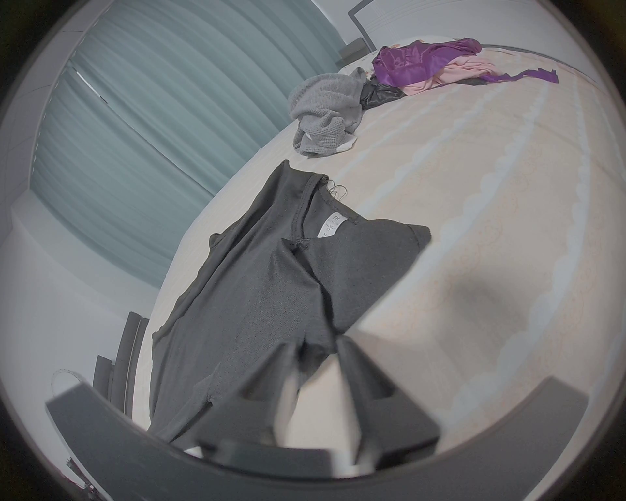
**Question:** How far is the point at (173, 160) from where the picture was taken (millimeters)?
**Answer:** 1023 millimeters

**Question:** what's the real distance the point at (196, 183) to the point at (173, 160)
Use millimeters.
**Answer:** 280 millimeters

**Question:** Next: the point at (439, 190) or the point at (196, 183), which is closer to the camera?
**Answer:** the point at (439, 190)

